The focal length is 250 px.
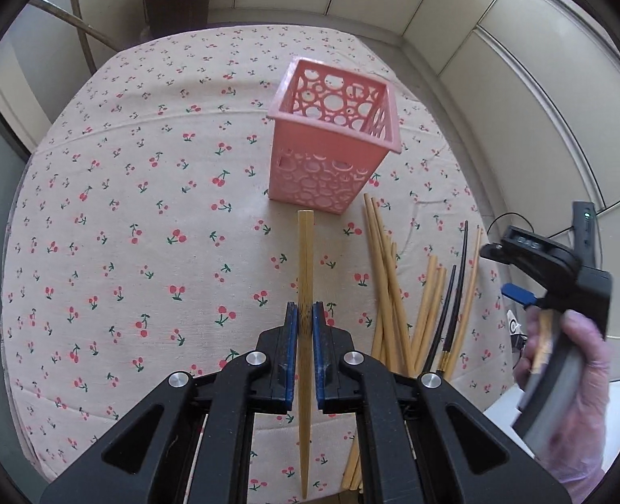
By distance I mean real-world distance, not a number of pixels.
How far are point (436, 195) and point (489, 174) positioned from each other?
0.622m

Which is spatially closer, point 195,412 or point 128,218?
point 195,412

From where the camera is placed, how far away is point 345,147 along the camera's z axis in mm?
137

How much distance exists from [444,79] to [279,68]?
0.851m

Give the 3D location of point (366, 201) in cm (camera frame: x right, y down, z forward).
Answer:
(5.5, -4.8, 23.4)

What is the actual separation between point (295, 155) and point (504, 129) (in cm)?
78.6

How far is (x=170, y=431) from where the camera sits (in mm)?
41

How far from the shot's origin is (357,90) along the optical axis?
0.524 feet

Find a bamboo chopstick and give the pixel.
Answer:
[305, 260]

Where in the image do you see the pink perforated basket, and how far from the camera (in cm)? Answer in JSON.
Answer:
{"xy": [331, 135], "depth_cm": 12.9}

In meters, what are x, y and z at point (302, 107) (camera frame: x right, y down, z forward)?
(-0.006, -0.118, 0.180)

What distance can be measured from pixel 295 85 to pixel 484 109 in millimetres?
812

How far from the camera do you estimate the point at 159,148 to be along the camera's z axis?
0.202 metres

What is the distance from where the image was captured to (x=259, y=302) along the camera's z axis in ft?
0.611

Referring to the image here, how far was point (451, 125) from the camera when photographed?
0.768 m

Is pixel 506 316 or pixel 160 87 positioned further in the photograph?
pixel 506 316

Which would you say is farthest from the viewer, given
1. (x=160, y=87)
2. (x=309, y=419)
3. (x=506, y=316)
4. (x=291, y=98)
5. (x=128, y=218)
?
(x=506, y=316)

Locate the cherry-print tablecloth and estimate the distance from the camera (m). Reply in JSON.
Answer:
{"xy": [125, 228], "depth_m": 0.174}

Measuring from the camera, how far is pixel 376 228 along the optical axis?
0.743ft

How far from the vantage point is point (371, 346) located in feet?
0.640
